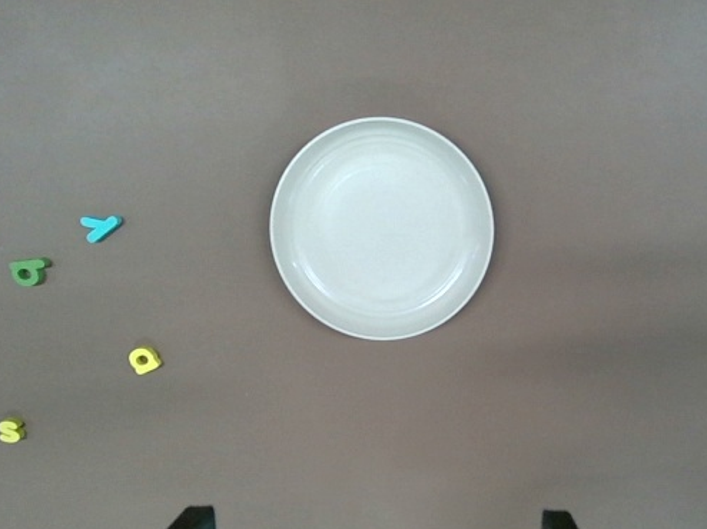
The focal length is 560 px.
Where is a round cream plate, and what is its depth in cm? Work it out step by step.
Location: (382, 212)
Edge pixels: (271, 228), (493, 228)
Span in pixels = 493 - 271 = 222 px
True span ≈ 19.7 cm
Depth = focal length * true span / span in pixels = 560 * 19.7 / 222 = 49.7 cm
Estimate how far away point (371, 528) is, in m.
0.615
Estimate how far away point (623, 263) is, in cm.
53.1
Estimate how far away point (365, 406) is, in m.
0.570
